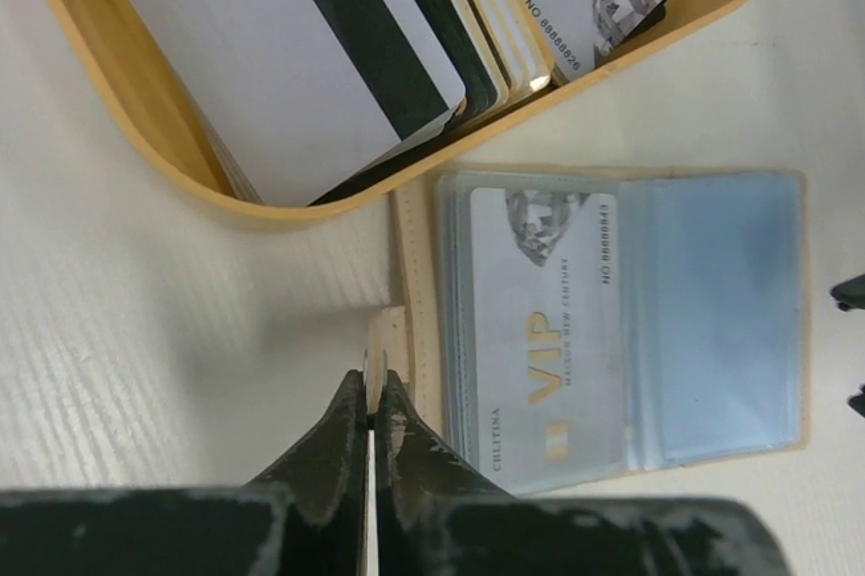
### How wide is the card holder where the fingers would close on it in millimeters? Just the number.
97

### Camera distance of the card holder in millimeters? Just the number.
202

